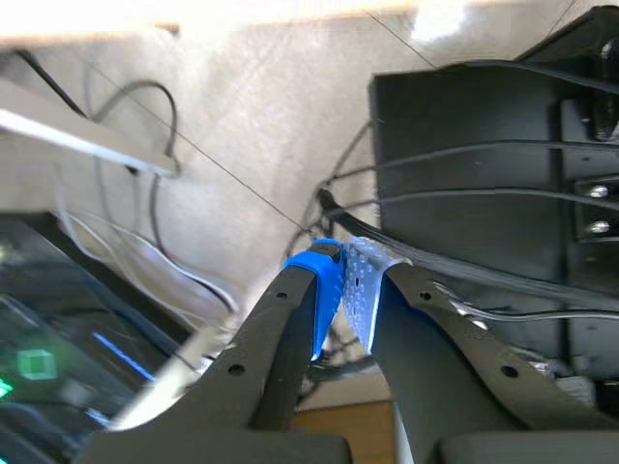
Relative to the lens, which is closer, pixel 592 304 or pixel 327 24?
pixel 592 304

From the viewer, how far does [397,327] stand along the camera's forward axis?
0.306 ft

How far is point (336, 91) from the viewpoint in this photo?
31.66 inches

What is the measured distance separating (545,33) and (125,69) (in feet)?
2.906

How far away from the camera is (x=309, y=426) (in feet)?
2.681

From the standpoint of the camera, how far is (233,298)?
843mm

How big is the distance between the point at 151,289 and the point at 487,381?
871mm

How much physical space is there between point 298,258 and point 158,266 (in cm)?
80.2

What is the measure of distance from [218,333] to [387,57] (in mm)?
692

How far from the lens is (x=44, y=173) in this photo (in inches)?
31.95

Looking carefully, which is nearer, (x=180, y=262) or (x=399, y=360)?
(x=399, y=360)

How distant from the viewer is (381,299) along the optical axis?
10.1 cm

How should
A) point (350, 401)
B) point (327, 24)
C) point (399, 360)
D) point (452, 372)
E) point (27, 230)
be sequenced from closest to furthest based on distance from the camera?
point (452, 372) < point (399, 360) < point (27, 230) < point (327, 24) < point (350, 401)

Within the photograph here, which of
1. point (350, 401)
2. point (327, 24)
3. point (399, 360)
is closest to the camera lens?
point (399, 360)

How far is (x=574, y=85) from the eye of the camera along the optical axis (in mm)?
327

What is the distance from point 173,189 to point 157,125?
141mm

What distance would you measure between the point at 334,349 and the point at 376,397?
17.1 centimetres

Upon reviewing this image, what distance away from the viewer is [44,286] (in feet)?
2.402

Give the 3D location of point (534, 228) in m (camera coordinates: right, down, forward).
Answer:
(0.201, -0.010, 0.342)

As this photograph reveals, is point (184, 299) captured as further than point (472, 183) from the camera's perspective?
Yes

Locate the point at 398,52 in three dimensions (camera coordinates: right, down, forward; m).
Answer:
(0.183, -0.396, 0.797)

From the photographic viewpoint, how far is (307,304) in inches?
3.70

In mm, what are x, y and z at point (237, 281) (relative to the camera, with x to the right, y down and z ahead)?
(-165, 92, 840)
